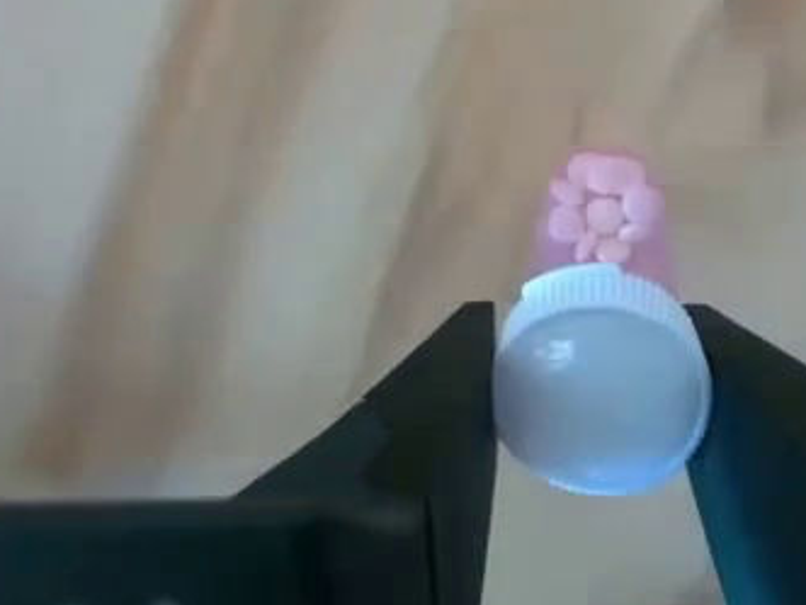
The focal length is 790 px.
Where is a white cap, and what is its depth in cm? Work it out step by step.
Location: (600, 394)
Endpoints: (602, 263), (602, 494)
Apparent size = 494 - 263 = 231 px
True size ≈ 2.7 cm
Distance from the camera = focal length · true size / apparent size = 790 · 2.7 / 231 = 9.2 cm
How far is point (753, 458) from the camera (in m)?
0.078
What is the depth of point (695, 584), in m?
0.225
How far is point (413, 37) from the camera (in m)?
0.151
